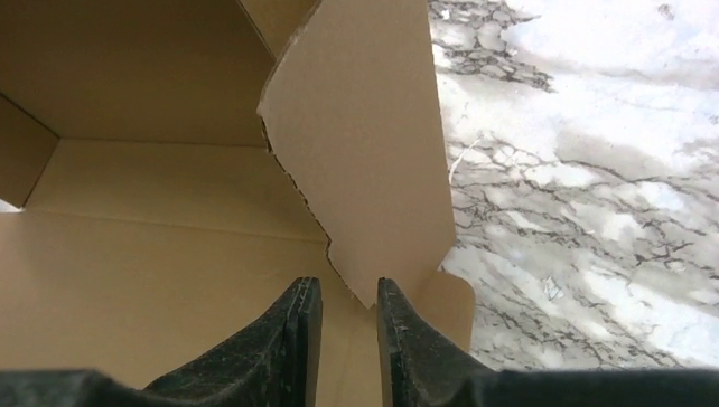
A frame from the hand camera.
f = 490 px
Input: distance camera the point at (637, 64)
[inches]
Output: 10.7 inches
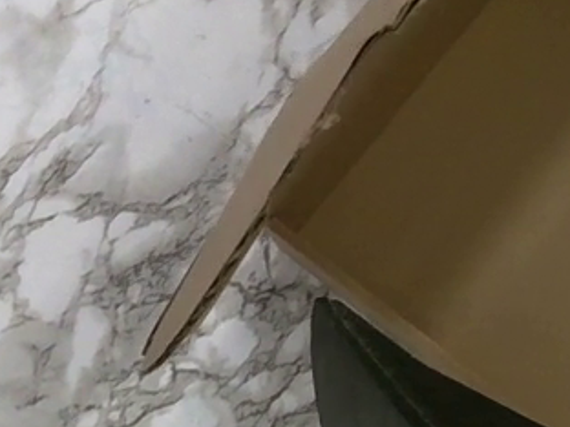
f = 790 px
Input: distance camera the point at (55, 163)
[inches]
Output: 15.9 inches
